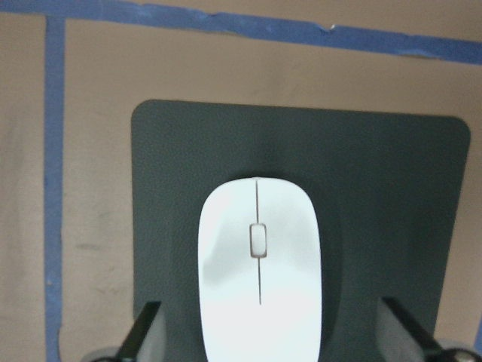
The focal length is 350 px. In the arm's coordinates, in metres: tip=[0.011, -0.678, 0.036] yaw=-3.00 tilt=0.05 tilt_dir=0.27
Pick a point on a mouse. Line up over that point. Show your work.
Mouse: pixel (260, 265)
Spot straight below the gripper: (268, 303)
Gap right in the picture ≈ -0.003 m
Gap up in the picture ≈ 0.019 m
Picture right, in the arm's axes = (cos(yaw), sin(yaw)) = (cos(-3.00), sin(-3.00)) = (-0.990, -0.141)
Picture up, in the arm's axes = (-sin(yaw), cos(yaw)) = (0.141, -0.990)
Move = gap right × picture right + gap up × picture up = -0.003 × (-0.990, -0.141) + 0.019 × (0.141, -0.990) = (0.006, -0.018) m
New position = tip + move = (0.011, -0.678) + (0.006, -0.018) = (0.017, -0.696) m
Length of the move = √(0.006² + (-0.018)²) = 0.019 m
Lined up before moving (within 0.02 m)? 0.019 < 0.02, so yes
